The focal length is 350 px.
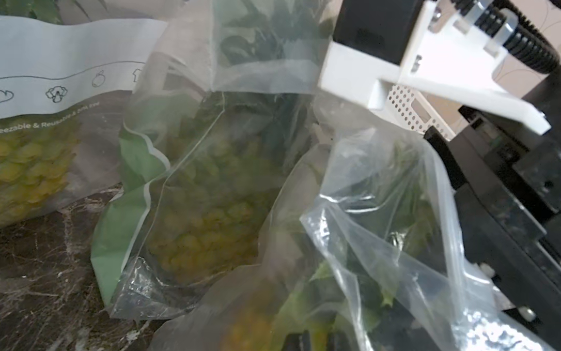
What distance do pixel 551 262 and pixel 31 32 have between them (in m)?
0.235

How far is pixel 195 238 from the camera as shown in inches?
9.61

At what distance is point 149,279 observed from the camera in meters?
0.267

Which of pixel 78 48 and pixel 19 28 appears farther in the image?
pixel 78 48

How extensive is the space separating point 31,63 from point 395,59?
0.585 ft

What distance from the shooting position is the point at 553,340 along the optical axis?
0.115 metres

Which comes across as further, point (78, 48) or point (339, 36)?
point (78, 48)

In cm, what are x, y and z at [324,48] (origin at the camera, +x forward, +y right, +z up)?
(15.2, 2.0, 5.4)

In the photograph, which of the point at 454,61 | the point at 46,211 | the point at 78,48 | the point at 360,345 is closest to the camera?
the point at 360,345

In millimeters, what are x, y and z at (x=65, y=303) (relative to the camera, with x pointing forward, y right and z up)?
(266, -149, -83)

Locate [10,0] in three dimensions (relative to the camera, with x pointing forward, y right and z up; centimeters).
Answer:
(16.3, -11.9, 7.3)

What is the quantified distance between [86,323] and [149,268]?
0.054m

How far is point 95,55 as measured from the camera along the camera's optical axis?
0.672 ft

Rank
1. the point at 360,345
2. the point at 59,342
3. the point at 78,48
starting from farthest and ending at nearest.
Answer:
the point at 59,342 → the point at 78,48 → the point at 360,345

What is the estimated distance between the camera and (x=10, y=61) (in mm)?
179

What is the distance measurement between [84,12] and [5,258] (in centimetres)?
18.2

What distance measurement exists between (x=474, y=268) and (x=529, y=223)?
2.3 cm

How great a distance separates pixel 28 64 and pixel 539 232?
0.233m

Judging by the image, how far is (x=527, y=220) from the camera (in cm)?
10.3

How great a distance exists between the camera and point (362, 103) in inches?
5.30

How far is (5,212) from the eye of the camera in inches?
9.93

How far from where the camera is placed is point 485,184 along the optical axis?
4.47 inches
